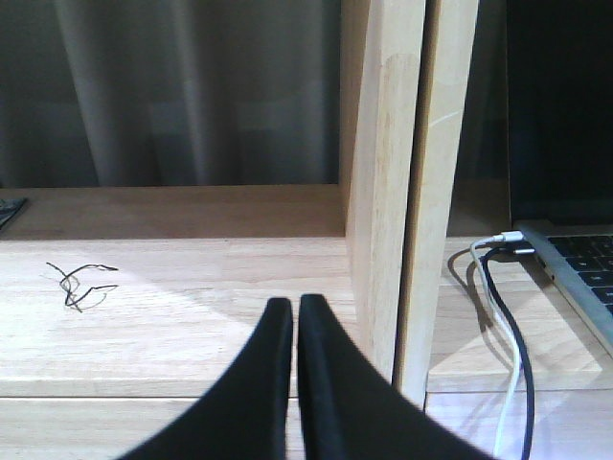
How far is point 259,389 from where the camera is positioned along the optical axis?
0.076 meters

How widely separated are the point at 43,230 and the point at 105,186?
153 mm

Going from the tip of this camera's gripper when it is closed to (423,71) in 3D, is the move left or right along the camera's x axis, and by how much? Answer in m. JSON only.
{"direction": "right", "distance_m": 0.059}

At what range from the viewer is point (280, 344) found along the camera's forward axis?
0.091m

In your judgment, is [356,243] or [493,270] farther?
[493,270]

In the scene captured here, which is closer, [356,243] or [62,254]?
[356,243]

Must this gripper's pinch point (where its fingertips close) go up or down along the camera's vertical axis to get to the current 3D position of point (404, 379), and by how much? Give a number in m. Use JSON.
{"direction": "down", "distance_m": 0.075}

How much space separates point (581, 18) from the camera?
0.422m

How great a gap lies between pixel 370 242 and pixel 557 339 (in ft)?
0.570

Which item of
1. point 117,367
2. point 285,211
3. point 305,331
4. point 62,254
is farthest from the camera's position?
point 285,211

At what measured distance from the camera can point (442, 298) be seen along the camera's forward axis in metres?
0.374

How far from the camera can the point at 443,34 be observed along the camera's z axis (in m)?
0.210

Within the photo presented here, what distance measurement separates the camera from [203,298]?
37.8 cm

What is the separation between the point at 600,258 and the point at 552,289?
5.4 cm

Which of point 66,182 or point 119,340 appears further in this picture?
point 66,182

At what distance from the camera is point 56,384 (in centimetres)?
30.8

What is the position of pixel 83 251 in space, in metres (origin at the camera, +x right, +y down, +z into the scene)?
(-0.200, 0.039, 0.447)

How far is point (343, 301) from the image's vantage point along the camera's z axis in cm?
37.0

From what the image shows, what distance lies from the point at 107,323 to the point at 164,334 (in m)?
0.047

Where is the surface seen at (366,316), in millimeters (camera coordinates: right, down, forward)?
(43, 66, 294)

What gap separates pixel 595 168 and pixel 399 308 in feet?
0.937

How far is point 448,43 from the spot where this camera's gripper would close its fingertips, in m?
0.154

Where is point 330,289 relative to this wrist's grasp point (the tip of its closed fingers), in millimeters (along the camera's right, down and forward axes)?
(28, 35, 264)

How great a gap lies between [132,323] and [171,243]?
0.112m

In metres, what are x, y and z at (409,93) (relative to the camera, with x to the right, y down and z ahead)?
(0.052, -0.054, 0.218)

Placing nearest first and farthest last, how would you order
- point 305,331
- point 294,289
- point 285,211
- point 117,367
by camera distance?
point 305,331 → point 117,367 → point 294,289 → point 285,211

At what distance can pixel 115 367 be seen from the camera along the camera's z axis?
1.040ft
